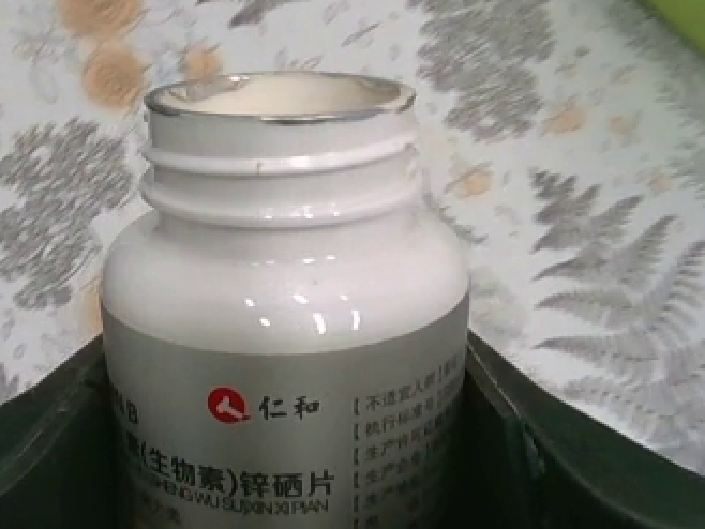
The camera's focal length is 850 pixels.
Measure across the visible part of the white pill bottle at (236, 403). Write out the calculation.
True size ~ 4.4 cm
Opposite edges: (116, 403), (457, 403)
Apparent size = 457 - 116 = 341 px
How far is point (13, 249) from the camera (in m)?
0.35
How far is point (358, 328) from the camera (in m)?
0.10
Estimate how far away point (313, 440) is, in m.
0.10
